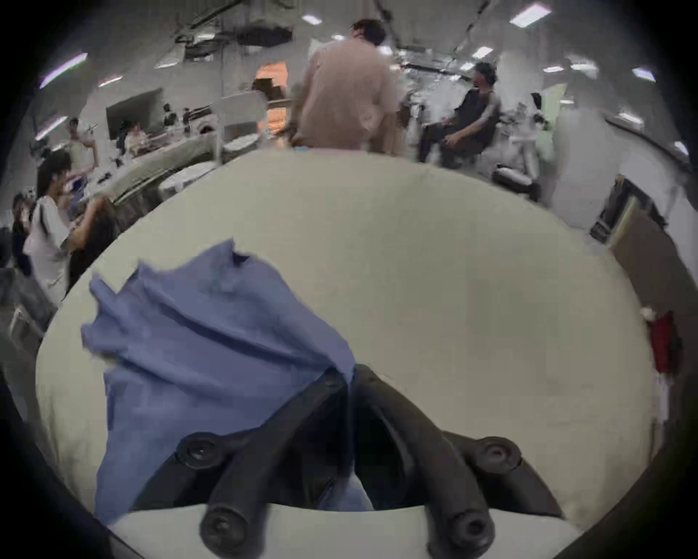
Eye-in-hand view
Input: Roughly how far is pixel [236, 379] from pixel [238, 244] in the actual scene?
Output: ~22.5 cm
Input: Estimate how far from the lens pixel [236, 379] is.
Output: ~14.4 cm
Input: Camera-to-pixel [431, 247] range?
Output: ~31.3 cm
Input: Pixel [237, 399] or pixel [473, 206], which one's closer?
Output: pixel [237, 399]
Input: Of pixel [304, 156] and pixel [238, 244], which sits deeper in the scene?
Output: pixel [304, 156]
